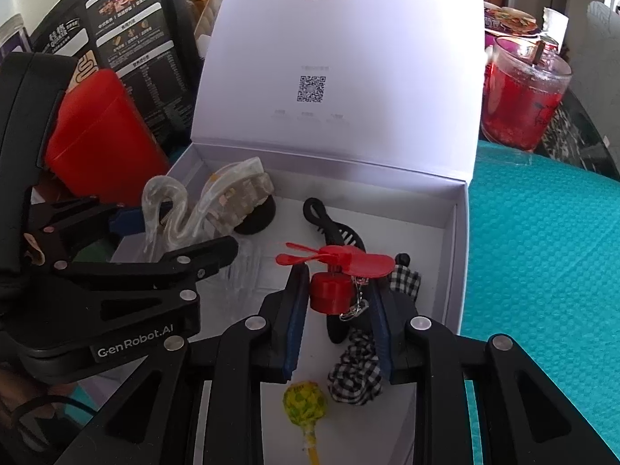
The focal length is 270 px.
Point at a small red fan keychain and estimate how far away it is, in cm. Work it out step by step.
Pixel: (330, 277)
Opposite edges: (320, 312), (340, 245)
Size in the image = √((340 - 320)² + (312 - 245)²) = 70 px
Physical size ≈ 3.0 cm
Depth = focal length × physical size / size in the image = 270 × 3.0 / 70 = 11.6 cm
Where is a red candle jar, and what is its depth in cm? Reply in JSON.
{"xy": [521, 100], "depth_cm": 20.1}
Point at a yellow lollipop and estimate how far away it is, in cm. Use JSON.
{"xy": [303, 402], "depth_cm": 11.5}
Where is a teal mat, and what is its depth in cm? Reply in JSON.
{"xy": [566, 273], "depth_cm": 15.4}
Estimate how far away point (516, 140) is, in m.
0.237
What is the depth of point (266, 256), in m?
0.200
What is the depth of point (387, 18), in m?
0.153
